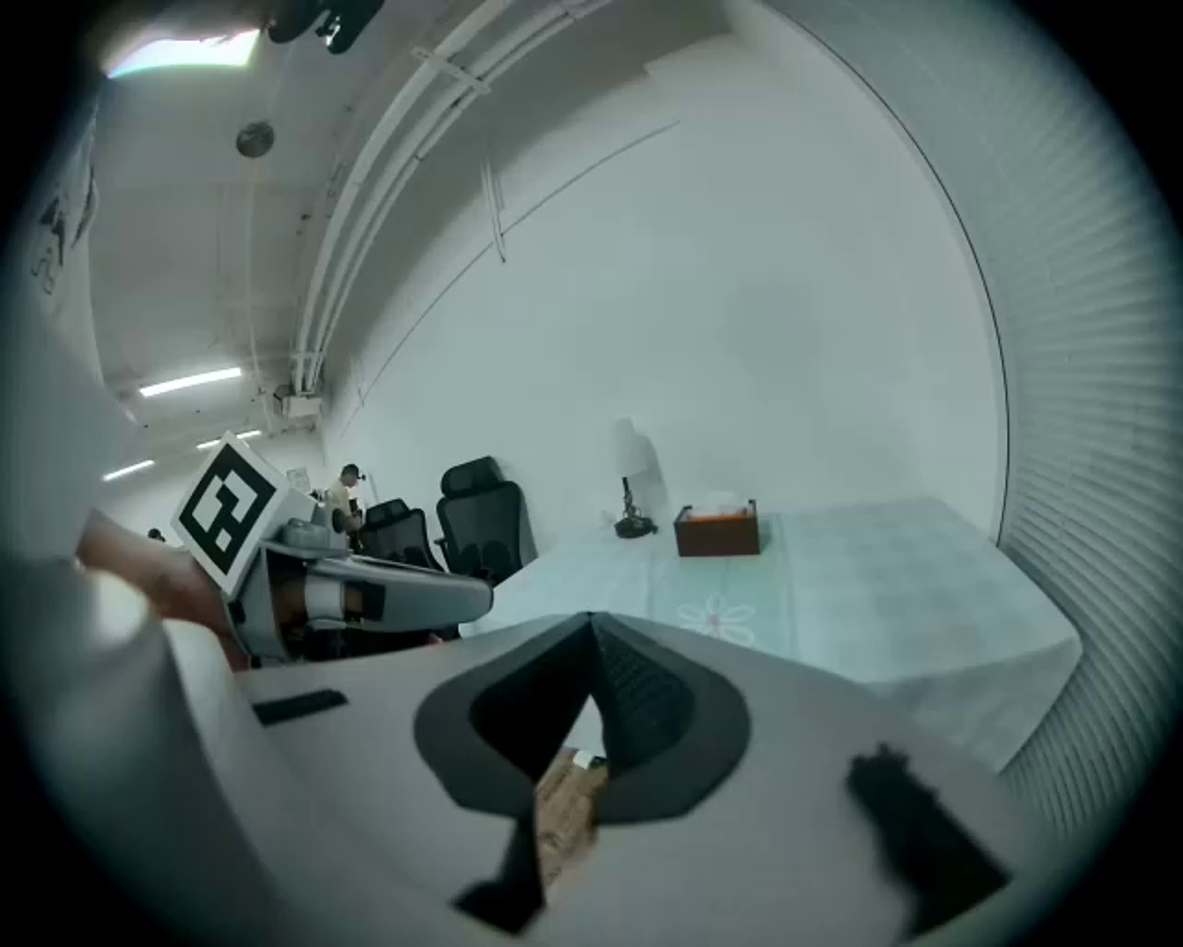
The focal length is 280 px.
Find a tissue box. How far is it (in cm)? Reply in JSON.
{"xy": [716, 533], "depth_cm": 62.6}
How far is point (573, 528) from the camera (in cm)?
119.7
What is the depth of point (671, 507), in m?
0.945
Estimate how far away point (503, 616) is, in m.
0.630
